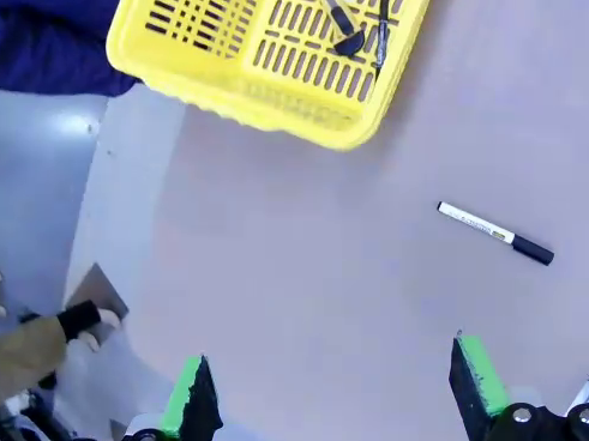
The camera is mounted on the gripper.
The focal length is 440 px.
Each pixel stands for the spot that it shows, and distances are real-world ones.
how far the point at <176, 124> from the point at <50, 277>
About 112.6 cm apart.
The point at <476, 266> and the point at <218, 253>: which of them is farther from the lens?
I'd go with the point at <218, 253>.
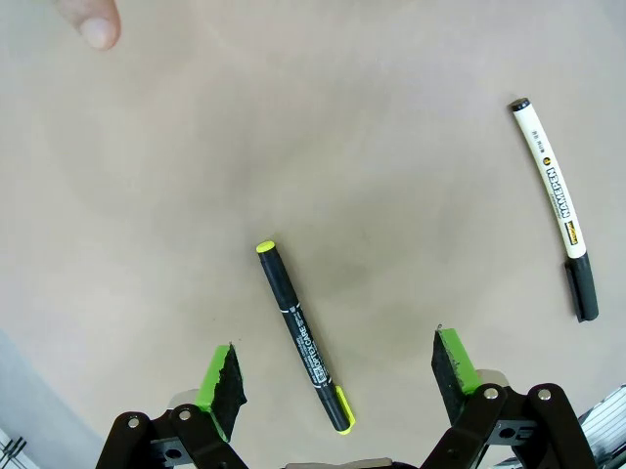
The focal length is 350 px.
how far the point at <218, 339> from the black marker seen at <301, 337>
About 5.2 cm apart.
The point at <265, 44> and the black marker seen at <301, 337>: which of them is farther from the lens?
I'd go with the black marker seen at <301, 337>.
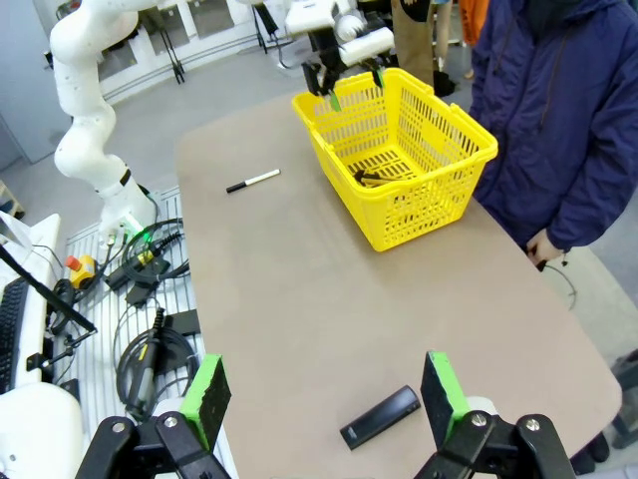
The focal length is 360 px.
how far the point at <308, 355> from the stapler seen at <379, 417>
About 16.2 cm apart.
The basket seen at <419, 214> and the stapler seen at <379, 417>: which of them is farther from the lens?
I'd go with the basket.
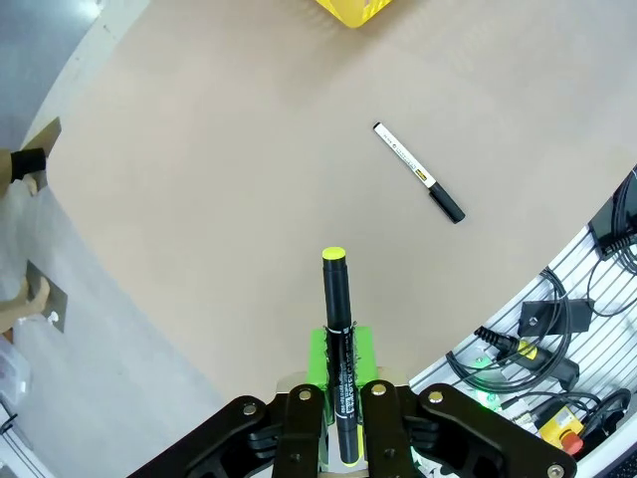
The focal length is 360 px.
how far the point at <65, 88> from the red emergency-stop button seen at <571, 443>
About 225.9 cm apart.
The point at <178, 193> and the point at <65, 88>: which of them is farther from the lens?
I'd go with the point at <65, 88>.
